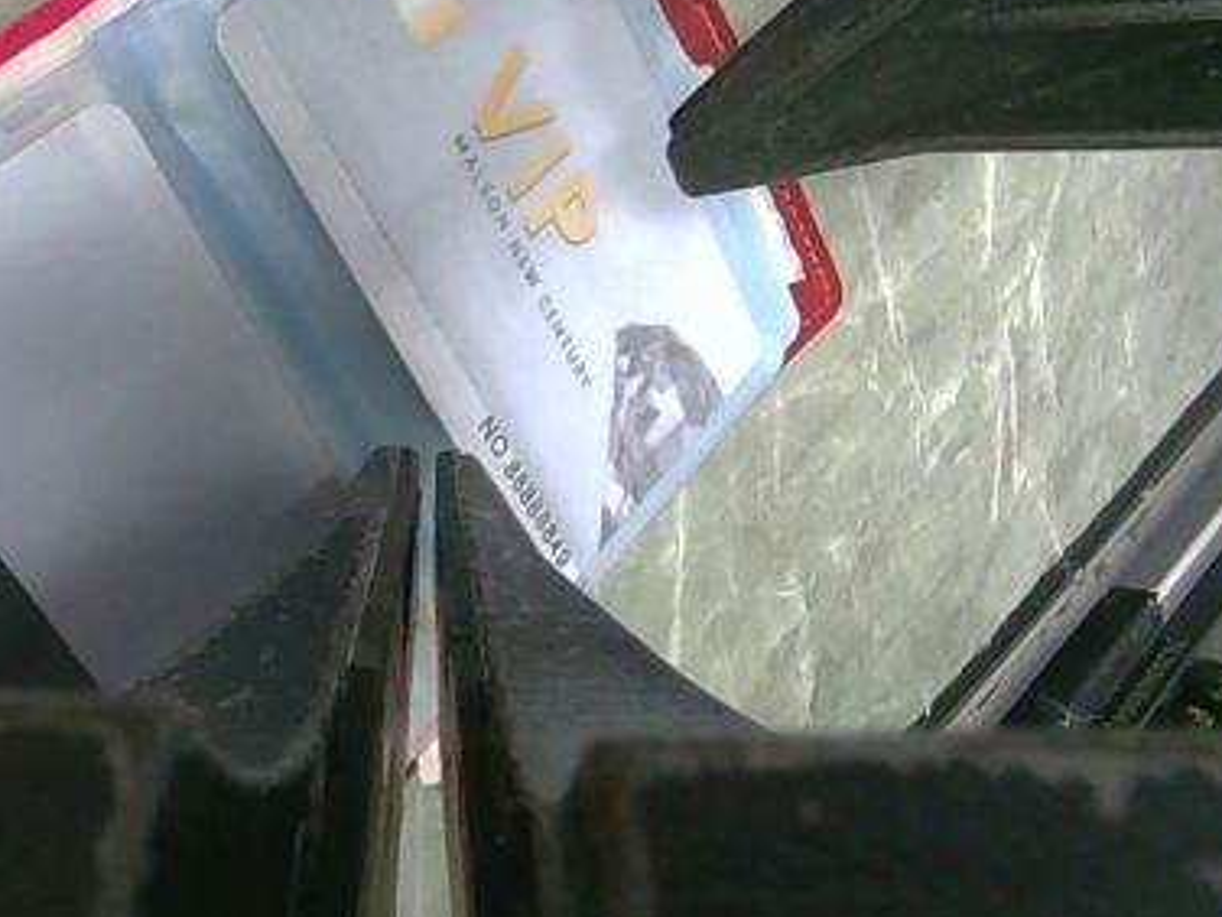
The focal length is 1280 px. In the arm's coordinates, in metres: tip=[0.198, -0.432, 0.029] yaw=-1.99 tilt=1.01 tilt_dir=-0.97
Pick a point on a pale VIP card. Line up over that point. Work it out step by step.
Pale VIP card: at (443, 69)
Going straight down, the gripper lands at: (364, 462)
Offset right in the image ≈ 0.003 m
Offset up in the image ≈ 0.048 m
Image right, in the arm's axes = (cos(yaw), sin(yaw)) = (cos(-1.99), sin(-1.99)) = (-0.407, -0.913)
Image up, in the arm's axes = (-sin(yaw), cos(yaw)) = (0.913, -0.407)
Move = offset right × image right + offset up × image up = 0.003 × (-0.407, -0.913) + 0.048 × (0.913, -0.407) = (0.043, -0.022) m
Goal = tip + move = (0.198, -0.432) + (0.043, -0.022) = (0.241, -0.454) m
Distance to move = √(0.043² + (-0.022)²) = 0.048 m
Lined up before the move (within 0.02 m)? 0.048 ≥ 0.02, so no
